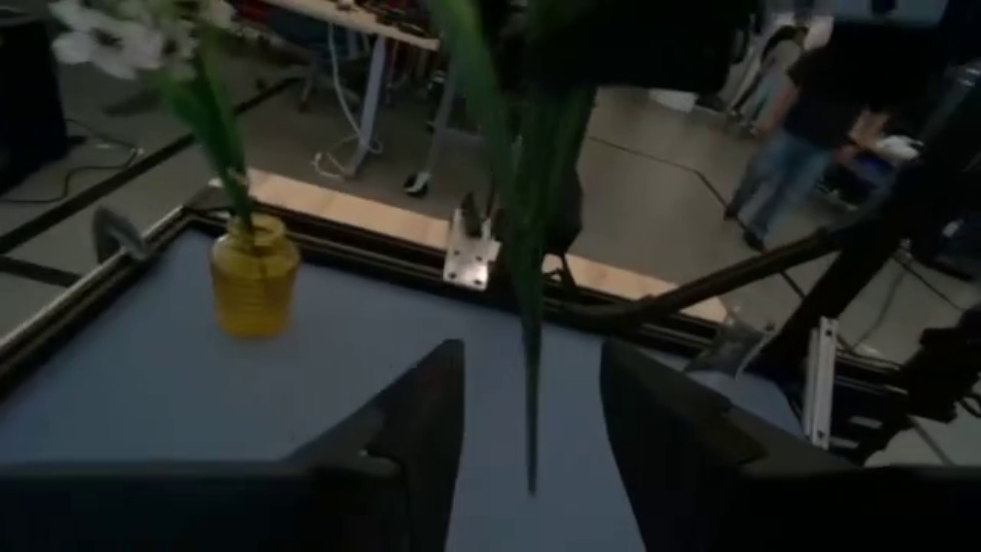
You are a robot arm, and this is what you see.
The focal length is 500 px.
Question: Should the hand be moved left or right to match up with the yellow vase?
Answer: Left.

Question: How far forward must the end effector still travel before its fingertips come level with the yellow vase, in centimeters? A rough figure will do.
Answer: 29 centimeters.

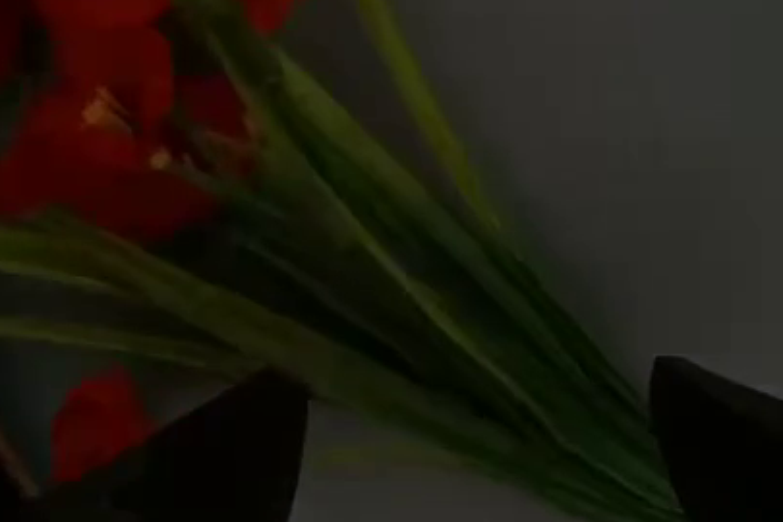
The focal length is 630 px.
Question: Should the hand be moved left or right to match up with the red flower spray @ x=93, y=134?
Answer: Left.

